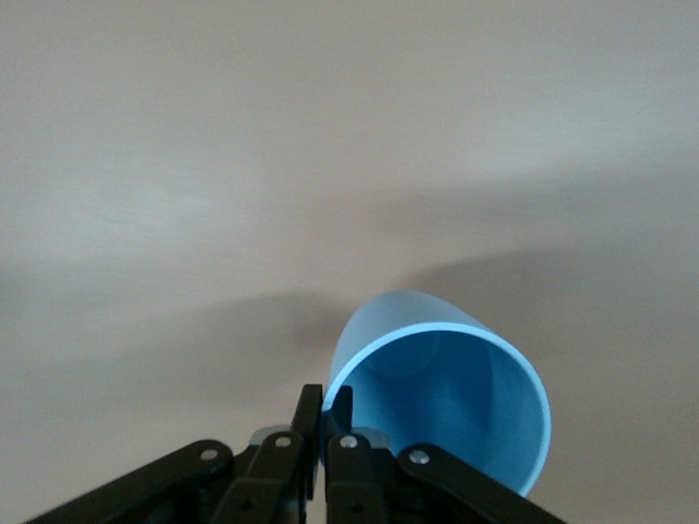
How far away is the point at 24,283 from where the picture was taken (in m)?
0.298

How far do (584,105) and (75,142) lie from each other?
362 millimetres

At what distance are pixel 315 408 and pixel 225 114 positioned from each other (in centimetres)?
22.7

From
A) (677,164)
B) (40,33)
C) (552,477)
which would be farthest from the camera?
(552,477)

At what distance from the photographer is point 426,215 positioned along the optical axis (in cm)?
31.0

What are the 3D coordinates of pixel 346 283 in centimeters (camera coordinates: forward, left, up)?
(31.4, 0.5, -1.2)

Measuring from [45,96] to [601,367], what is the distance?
0.454 m

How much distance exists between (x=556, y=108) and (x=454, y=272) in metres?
0.140

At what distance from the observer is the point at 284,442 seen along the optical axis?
119mm

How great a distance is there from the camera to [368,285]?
0.315 metres

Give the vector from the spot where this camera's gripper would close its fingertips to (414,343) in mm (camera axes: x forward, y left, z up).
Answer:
(111, -50, 13)

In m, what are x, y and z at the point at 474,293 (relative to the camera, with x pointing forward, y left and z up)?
(0.321, -0.092, -0.020)

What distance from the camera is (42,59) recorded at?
0.279 metres

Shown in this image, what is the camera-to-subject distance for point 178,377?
315 mm

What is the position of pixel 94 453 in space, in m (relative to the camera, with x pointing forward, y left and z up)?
(0.320, 0.197, -0.143)

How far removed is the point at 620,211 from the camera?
32.0cm

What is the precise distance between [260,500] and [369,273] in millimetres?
231

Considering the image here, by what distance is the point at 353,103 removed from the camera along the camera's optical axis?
29.6 centimetres

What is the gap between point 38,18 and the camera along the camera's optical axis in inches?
10.85

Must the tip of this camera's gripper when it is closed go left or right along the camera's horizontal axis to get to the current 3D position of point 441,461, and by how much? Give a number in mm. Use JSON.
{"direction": "right", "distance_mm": 34}

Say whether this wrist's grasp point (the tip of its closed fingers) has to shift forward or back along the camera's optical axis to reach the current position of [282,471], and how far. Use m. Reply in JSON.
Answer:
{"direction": "back", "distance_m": 0.057}

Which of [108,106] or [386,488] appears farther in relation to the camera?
[108,106]

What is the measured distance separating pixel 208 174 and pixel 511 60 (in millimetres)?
230

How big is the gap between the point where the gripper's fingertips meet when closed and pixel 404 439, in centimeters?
6.1

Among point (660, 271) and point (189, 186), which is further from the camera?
point (660, 271)

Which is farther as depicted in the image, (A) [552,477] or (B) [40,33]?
(A) [552,477]

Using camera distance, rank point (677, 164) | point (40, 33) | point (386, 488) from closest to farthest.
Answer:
point (386, 488) < point (40, 33) < point (677, 164)
